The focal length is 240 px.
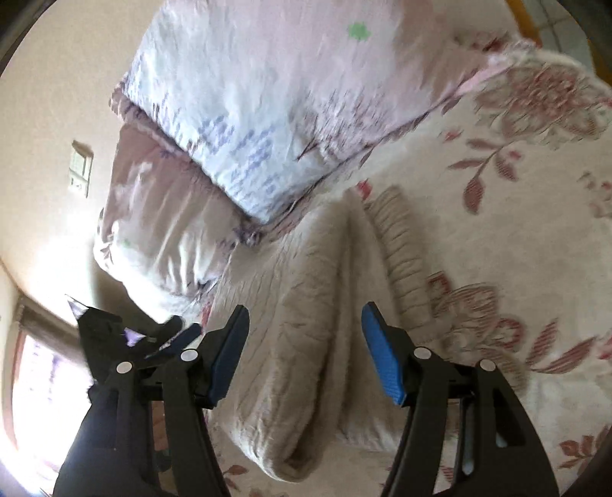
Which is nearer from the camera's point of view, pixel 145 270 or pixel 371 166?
pixel 371 166

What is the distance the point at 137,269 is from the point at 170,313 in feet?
0.60

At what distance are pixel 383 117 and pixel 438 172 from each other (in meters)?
0.10

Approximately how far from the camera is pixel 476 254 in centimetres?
13.1

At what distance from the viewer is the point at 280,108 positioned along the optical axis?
22.9cm

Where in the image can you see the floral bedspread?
(516,214)

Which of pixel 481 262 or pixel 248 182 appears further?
pixel 248 182

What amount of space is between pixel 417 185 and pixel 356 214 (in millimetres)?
67

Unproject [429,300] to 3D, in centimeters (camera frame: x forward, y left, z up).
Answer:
(14.0, -8.3, -3.5)

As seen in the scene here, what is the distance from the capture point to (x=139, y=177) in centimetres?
32.3

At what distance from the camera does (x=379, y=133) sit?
249 mm

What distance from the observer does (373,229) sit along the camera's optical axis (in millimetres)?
180

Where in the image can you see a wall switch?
[80, 168]

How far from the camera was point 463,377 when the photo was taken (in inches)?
2.43

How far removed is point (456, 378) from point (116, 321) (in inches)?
14.66

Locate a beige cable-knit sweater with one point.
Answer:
(317, 306)

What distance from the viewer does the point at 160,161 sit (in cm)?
32.1

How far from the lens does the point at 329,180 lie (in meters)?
0.32

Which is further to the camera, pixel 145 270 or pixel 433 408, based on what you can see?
pixel 145 270

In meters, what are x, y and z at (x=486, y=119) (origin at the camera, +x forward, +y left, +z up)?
(0.156, -0.181, 0.130)
